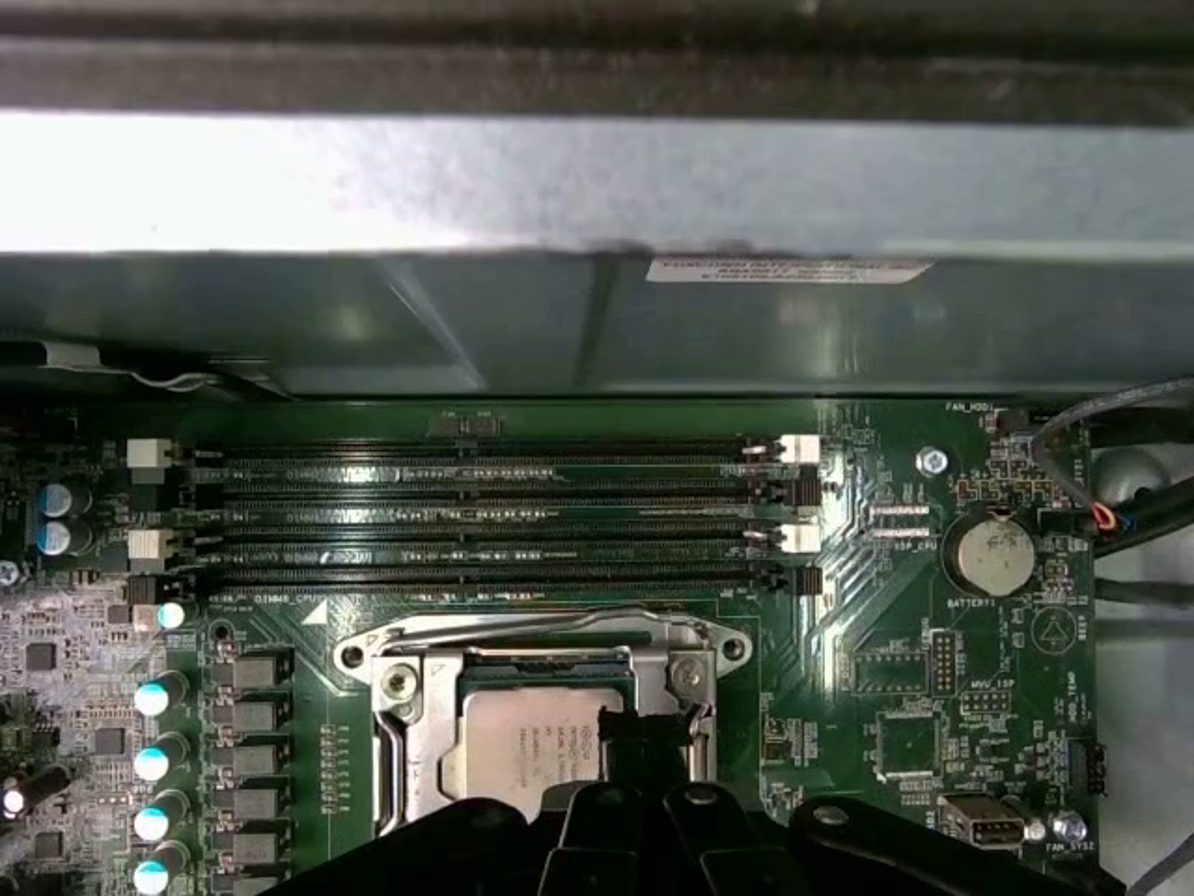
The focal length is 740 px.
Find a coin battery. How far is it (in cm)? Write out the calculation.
Location: (989, 553)
Endpoints: (941, 553), (1036, 553)
Size in the image = 1036 - 941 = 95 px
Physical size ~ 2.3 cm
Distance from the camera = focal length * physical size / size in the image = 740 * 2.3 / 95 = 17.9 cm
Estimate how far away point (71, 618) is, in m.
0.177
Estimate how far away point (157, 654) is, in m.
0.178
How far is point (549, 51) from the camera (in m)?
0.036
